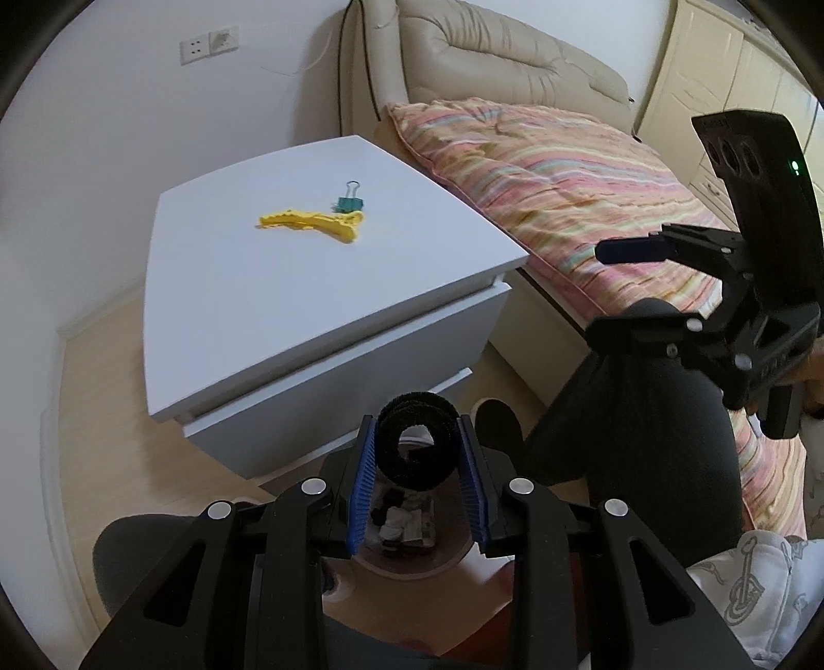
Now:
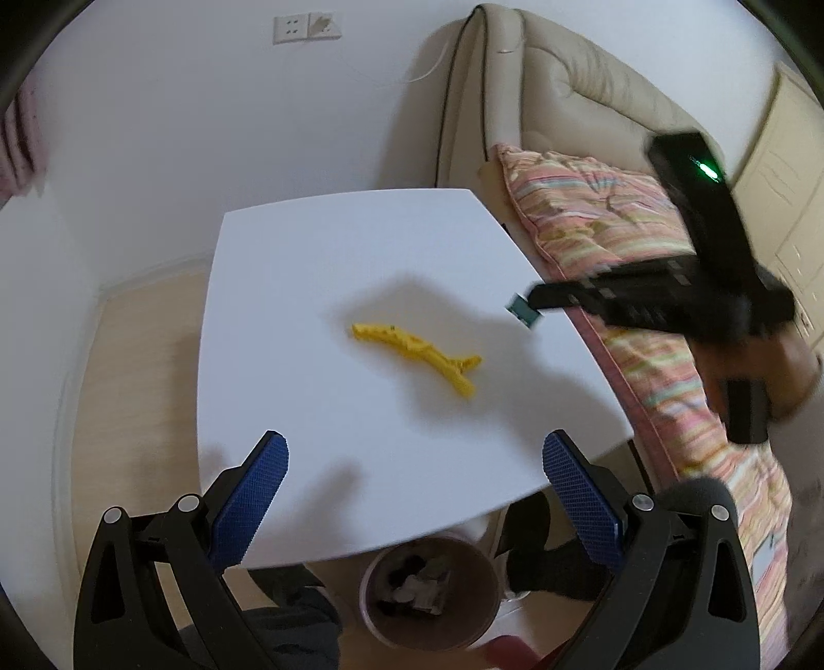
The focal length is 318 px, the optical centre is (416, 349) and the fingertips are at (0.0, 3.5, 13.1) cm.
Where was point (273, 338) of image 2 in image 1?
[203, 245]
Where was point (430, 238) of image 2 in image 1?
[323, 167]
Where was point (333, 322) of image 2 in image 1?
[248, 223]
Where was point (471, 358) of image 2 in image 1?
[353, 215]
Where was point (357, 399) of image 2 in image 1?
[265, 260]
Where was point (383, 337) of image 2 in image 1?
[283, 220]
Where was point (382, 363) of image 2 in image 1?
[284, 236]
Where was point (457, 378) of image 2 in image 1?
[342, 227]
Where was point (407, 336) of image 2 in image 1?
[300, 212]
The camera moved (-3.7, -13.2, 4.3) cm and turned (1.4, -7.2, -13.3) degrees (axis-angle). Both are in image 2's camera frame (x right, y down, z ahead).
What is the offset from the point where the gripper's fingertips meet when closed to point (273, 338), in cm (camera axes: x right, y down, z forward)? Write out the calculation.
Same point in image 1: (203, 245)
Lens distortion: too large to triangulate
Estimated depth ~ 23.8 cm
Right of the camera ~ -11.5 cm
Down from the camera ~ -0.8 cm
From the fingertips = (right, down, depth) - fingertips = (-11.5, -0.8, 23.8) - (0.0, 3.5, 13.1) = (-11.5, -4.3, 10.7) cm
Between the fingers? no
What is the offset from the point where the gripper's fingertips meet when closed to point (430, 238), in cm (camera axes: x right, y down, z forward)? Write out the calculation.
Same point in image 1: (323, 167)
Lens distortion: too large to triangulate
Estimated depth ~ 33.9 cm
Right of the camera ~ 1.6 cm
Down from the camera ~ -12.3 cm
From the fingertips = (right, down, depth) - fingertips = (1.6, -12.3, 33.9) - (0.0, 3.5, 13.1) = (1.6, -15.8, 20.8) cm
Between the fingers? no
